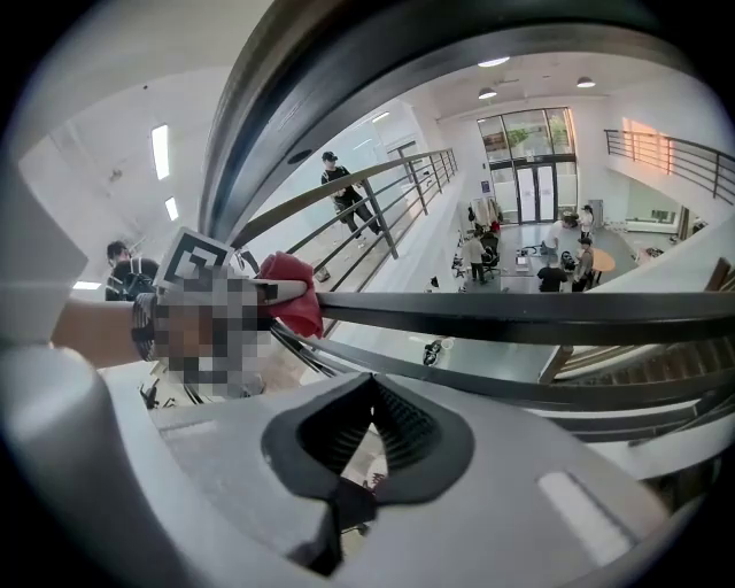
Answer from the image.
distance camera the surface at (440,268)
Use millimetres. No need to be exact. Number only. 2824
Camera-wise, the surface at (280,347) or the cloth located at (306,315), which is closer? cloth located at (306,315)
Depth reading at the surface at (303,322) (millimetres)? No need to be exact. Number only. 254
The surface at (439,350) is it farther from camera than the surface at (281,272)? Write 1 for yes and 0 for no. 1
